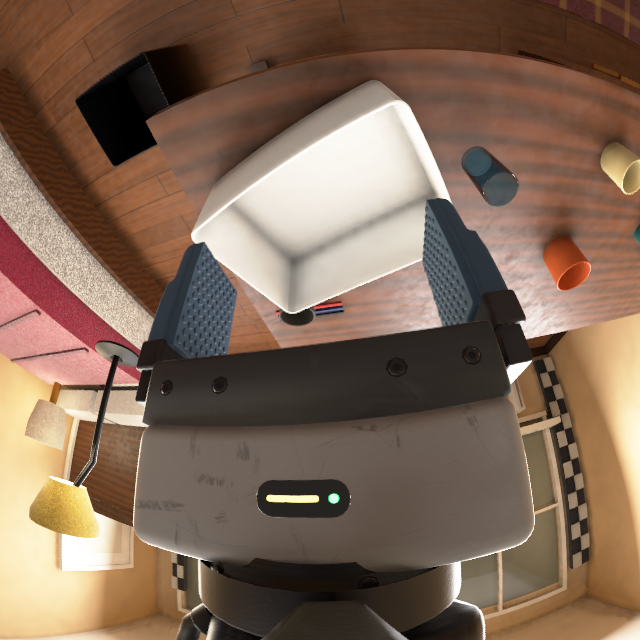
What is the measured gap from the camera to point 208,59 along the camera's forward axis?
71.2cm

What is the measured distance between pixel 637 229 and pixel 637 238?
0.02 metres

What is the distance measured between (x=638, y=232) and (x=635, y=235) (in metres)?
0.02

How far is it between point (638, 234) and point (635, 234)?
0.01m

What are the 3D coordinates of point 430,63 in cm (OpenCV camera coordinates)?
(14.3, -33.2, 25.6)

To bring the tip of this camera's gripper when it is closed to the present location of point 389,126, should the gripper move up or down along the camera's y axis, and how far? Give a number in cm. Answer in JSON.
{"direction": "up", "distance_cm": 23.8}

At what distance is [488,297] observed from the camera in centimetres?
7.3

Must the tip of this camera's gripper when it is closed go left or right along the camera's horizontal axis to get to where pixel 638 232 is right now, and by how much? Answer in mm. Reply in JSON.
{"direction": "right", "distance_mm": 833}

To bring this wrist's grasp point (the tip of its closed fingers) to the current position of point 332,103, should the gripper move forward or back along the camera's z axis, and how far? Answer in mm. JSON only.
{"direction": "forward", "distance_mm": 171}

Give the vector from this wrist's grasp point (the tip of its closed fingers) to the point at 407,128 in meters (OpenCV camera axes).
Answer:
(0.112, -0.213, 0.180)

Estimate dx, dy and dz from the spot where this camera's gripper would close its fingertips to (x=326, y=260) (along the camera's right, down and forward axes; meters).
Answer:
(0.012, -0.072, 0.375)

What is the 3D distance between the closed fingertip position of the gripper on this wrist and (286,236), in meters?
0.40

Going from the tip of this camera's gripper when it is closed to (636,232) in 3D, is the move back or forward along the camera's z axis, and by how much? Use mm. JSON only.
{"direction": "forward", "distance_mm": 290}

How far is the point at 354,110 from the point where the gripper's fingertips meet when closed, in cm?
21.9

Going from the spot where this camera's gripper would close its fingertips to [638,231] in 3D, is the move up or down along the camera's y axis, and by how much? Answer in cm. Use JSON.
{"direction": "up", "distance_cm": 20.0}

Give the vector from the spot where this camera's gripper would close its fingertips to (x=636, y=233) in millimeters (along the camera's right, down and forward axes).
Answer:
(835, -197, 291)

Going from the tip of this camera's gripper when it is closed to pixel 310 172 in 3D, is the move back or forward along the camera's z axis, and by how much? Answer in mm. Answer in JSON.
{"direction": "forward", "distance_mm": 276}

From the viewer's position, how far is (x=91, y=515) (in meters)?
0.58

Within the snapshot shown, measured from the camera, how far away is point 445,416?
0.05 meters

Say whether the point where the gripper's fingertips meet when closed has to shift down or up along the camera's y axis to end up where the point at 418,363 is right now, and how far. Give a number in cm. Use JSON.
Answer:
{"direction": "down", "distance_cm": 4.1}
